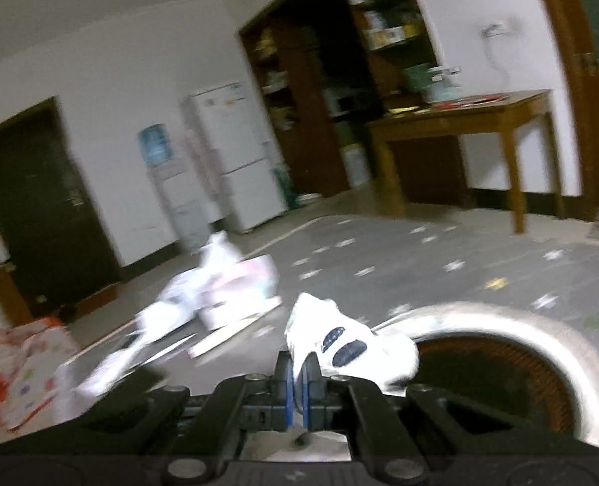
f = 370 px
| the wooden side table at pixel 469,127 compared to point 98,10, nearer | wooden side table at pixel 469,127 |
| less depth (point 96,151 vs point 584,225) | point 584,225 |
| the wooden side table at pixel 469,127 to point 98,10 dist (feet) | 12.1 |
